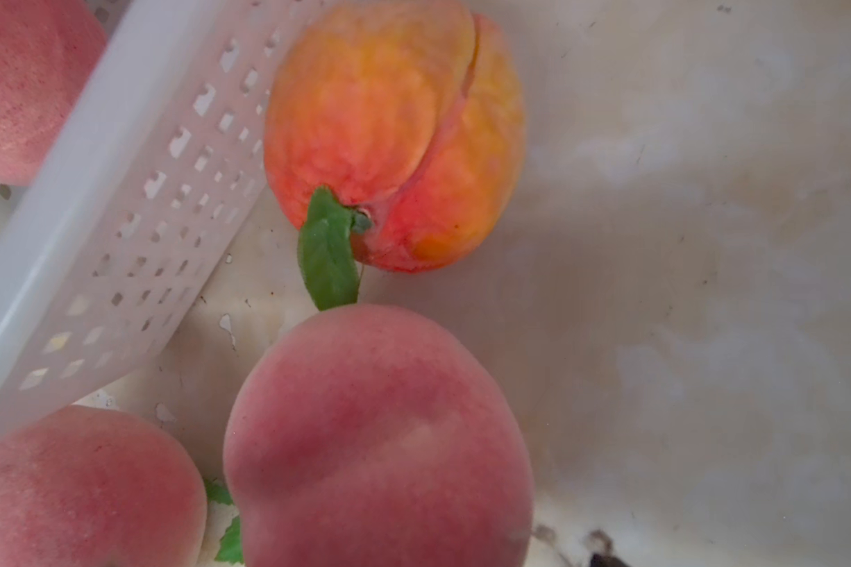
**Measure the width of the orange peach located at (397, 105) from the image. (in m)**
About 0.07 metres across.

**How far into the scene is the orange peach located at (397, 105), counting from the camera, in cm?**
Close to 11 centimetres.

